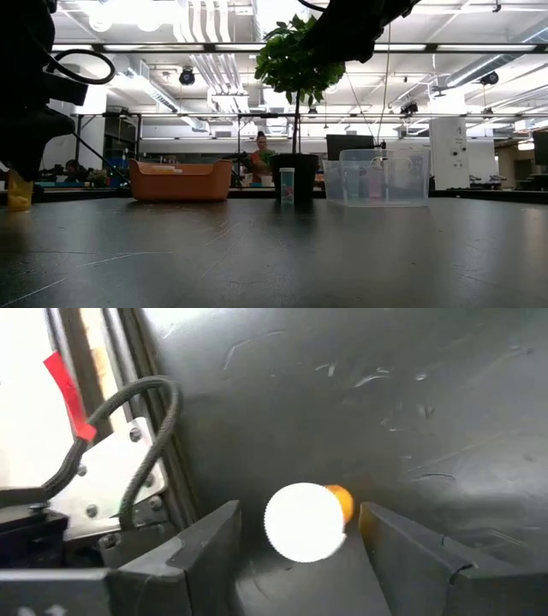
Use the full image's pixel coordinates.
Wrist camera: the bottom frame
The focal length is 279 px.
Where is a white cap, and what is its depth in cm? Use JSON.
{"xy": [304, 523], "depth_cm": 10.4}
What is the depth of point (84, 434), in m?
0.15
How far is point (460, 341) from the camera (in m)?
0.13
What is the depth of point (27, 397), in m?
0.23
